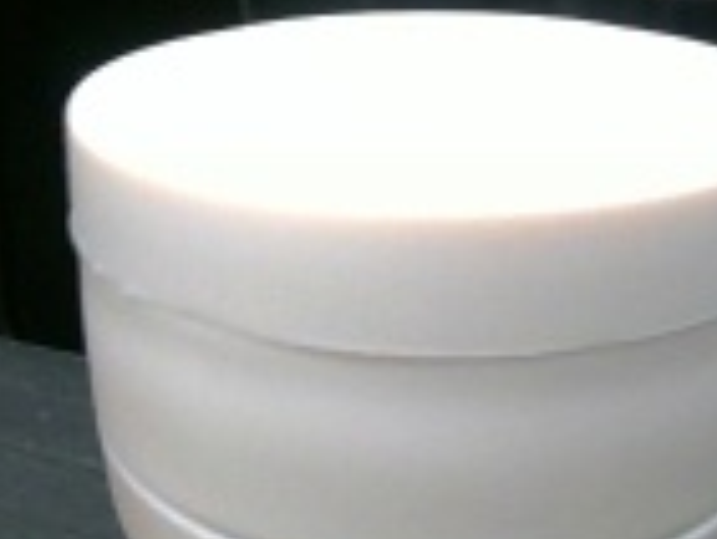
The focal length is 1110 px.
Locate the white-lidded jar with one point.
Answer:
(434, 394)

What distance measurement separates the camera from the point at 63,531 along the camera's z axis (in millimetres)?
251

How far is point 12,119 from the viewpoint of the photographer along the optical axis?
1.281 metres

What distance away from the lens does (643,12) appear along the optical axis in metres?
2.080

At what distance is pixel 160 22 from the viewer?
1.171m
